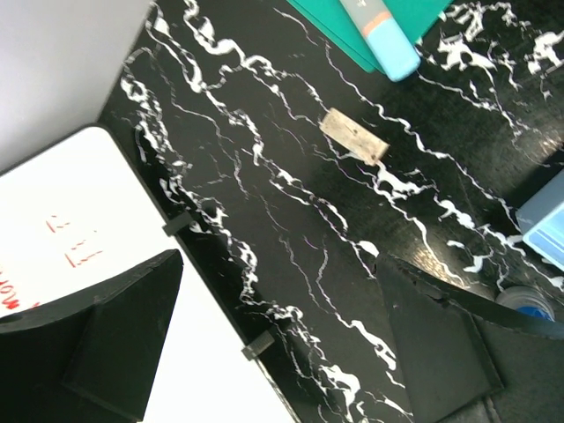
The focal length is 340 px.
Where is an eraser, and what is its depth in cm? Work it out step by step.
Pixel: (354, 135)
Edges: (324, 118), (381, 157)
Span in pixels = √((381 - 324)² + (157 - 118)²) = 69 px
Physical span ≈ 5.6 cm
Distance from the camera = focal length · physical span / span in pixels = 340 · 5.6 / 69 = 27.6 cm
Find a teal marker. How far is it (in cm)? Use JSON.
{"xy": [382, 31], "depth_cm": 24.3}
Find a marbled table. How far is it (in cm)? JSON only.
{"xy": [290, 219], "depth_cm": 32.2}
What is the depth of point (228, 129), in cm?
33.9
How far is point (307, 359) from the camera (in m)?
0.335
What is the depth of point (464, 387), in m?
0.080
